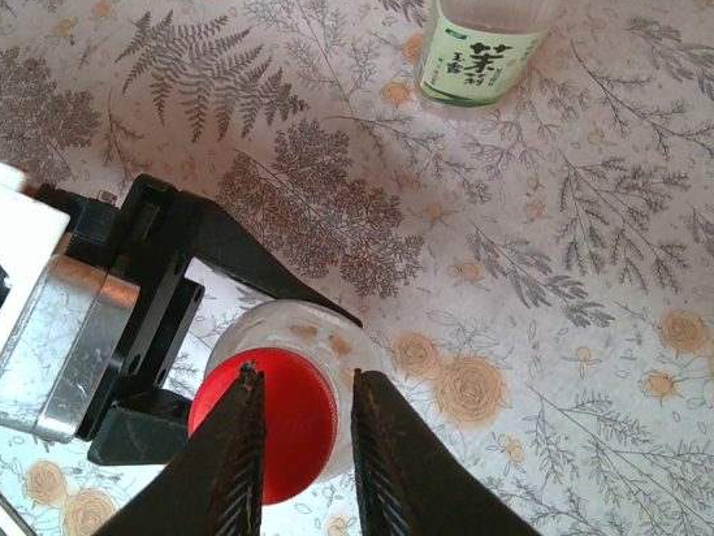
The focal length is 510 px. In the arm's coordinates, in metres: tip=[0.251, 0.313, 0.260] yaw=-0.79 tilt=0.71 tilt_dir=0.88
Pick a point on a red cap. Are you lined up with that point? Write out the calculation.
Red cap: at (298, 422)
Spot straight below the gripper: (311, 396)
Gap right in the image ≈ -0.003 m
Gap up in the image ≈ -0.004 m
Image right, in the arm's axes = (cos(yaw), sin(yaw)) = (cos(-0.79), sin(-0.79)) = (0.704, -0.710)
Image up, in the arm's axes = (-sin(yaw), cos(yaw)) = (0.710, 0.704)
Move = gap right × image right + gap up × image up = -0.003 × (0.704, -0.710) + (-0.004) × (0.710, 0.704) = (-0.005, -0.001) m
Target = tip + move = (0.251, 0.313) + (-0.005, -0.001) = (0.246, 0.312) m
Length of the move = √((-0.005)² + (-0.001)²) = 0.005 m
Lined up (within 0.02 m)? 0.005 < 0.02, so yes
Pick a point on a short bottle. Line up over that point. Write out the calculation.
Short bottle: at (337, 335)
Spot straight below the gripper: (311, 396)
Gap right in the image ≈ 0.003 m
Gap up in the image ≈ 0.013 m
Image right, in the arm's axes = (cos(yaw), sin(yaw)) = (cos(-0.79), sin(-0.79)) = (0.704, -0.710)
Image up, in the arm's axes = (-sin(yaw), cos(yaw)) = (0.710, 0.704)
Move = gap right × image right + gap up × image up = 0.003 × (0.704, -0.710) + 0.013 × (0.710, 0.704) = (0.011, 0.007) m
Target = tip + move = (0.251, 0.313) + (0.011, 0.007) = (0.262, 0.320) m
Length of the move = √(0.011² + 0.007²) = 0.013 m
Lined up before moving (within 0.02 m)? 0.013 < 0.02, so yes
